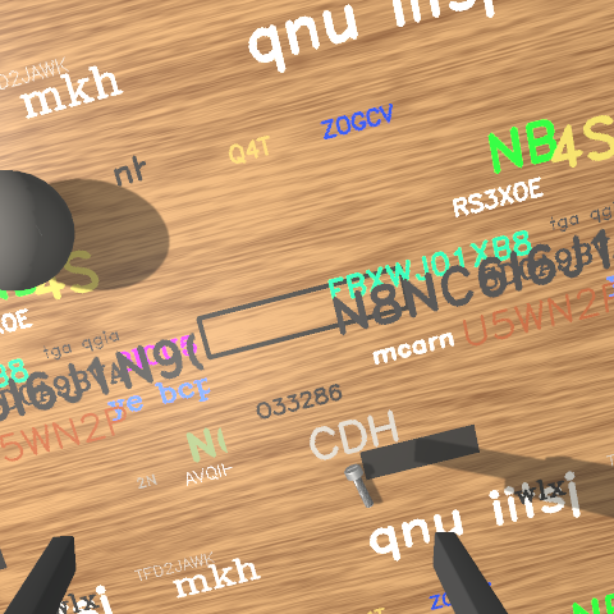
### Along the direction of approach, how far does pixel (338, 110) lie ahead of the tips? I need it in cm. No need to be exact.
11 cm

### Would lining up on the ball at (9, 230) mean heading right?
no

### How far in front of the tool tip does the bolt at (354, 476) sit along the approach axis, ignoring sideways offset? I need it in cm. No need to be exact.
10 cm

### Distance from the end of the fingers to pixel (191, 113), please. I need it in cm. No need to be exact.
17 cm

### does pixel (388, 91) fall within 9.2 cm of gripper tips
no

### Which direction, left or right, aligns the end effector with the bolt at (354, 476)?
right

